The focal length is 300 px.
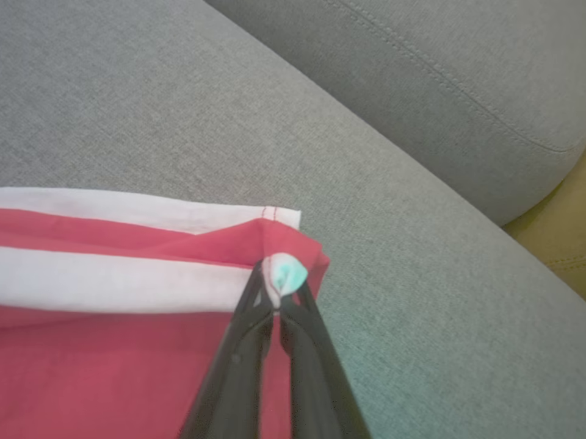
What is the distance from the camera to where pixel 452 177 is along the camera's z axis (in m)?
0.324

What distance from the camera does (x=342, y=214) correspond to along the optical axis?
172mm

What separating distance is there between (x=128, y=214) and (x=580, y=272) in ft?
1.287

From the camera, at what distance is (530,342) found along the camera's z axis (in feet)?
0.569

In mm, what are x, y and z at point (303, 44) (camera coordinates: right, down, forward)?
(9, -172, 310)

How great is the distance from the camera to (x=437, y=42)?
28.8 centimetres

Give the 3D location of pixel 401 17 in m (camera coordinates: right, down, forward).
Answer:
(0.098, -0.182, 0.288)

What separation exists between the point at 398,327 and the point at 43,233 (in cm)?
17.0

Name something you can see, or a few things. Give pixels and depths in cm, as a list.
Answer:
- grey backrest (463,72): 28.7 cm

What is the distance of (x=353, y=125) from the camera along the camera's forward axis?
20.9 cm

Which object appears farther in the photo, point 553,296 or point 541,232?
point 541,232

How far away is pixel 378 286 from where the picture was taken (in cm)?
15.7

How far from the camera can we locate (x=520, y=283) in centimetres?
19.3

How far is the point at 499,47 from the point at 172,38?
0.946 ft

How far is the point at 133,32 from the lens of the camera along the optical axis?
0.188 metres

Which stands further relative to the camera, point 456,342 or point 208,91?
point 208,91

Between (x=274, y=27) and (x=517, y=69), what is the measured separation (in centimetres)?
23.2

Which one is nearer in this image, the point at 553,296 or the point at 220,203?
the point at 220,203
